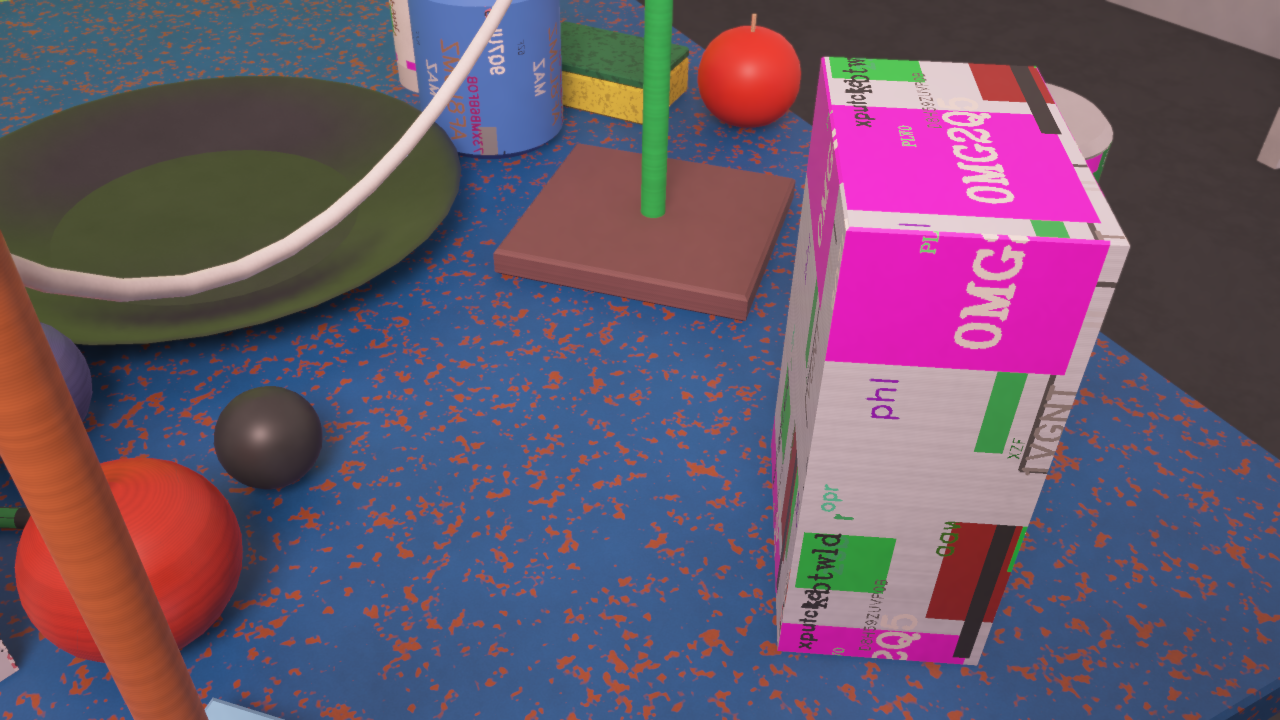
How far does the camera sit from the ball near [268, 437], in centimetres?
Close to 39.1cm.
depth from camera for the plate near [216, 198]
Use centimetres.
57.9cm.
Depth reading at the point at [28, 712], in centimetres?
33.9cm from the camera.
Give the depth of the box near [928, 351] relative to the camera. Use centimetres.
Around 27.6cm.
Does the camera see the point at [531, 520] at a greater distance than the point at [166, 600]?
Yes.
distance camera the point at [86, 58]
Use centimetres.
I'd say 72.8cm.
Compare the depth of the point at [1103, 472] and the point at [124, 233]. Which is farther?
My answer is the point at [124, 233].
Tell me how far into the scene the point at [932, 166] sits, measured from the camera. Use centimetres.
About 27.9cm from the camera.
